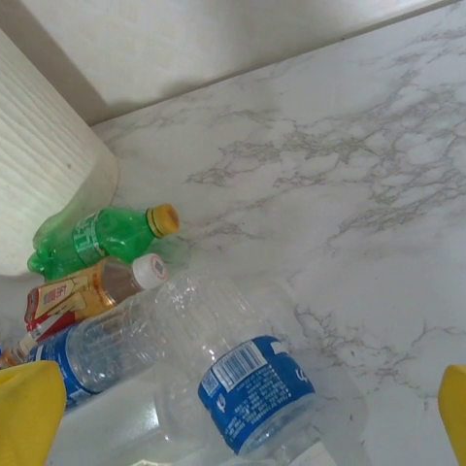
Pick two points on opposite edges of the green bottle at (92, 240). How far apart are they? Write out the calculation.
Real size ~ 15.8 cm
Endpoints: (32, 254), (179, 221)
Size in pixels = sqrt((179 - 32)**2 + (254 - 221)**2) = 151 px
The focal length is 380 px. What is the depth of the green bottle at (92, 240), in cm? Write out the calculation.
Depth = focal length * real size / size in pixels = 380 * 15.8 / 151 = 39.8 cm
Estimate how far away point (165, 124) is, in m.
0.519
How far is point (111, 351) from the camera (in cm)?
28.6
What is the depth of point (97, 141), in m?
0.486
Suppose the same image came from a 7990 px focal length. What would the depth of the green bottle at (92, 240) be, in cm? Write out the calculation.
Depth = focal length * real size / size in pixels = 7990 * 15.8 / 151 = 836.0 cm
